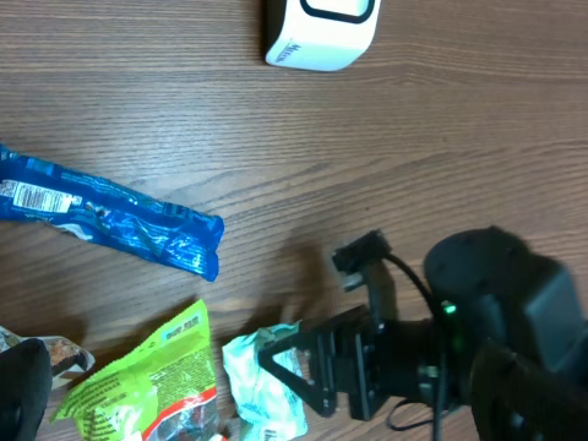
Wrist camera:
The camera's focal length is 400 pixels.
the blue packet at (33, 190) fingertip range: 0.254 metres
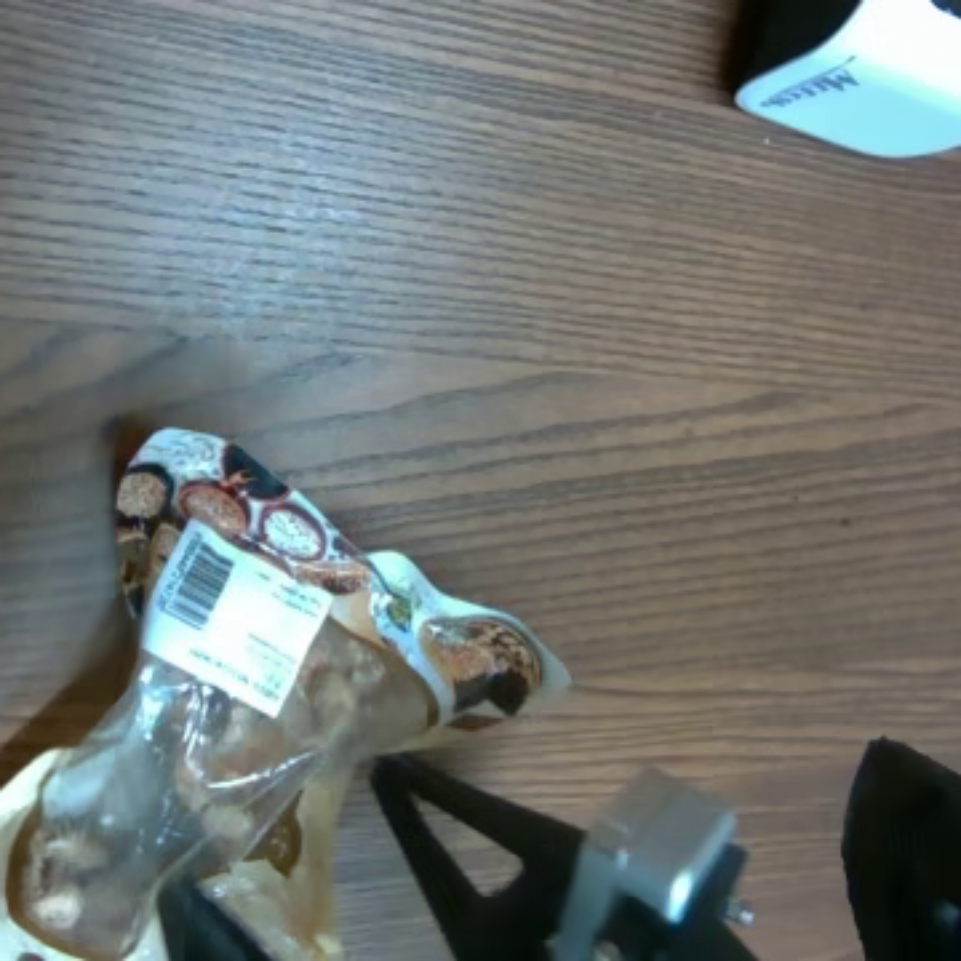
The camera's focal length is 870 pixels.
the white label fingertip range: 0.149 metres
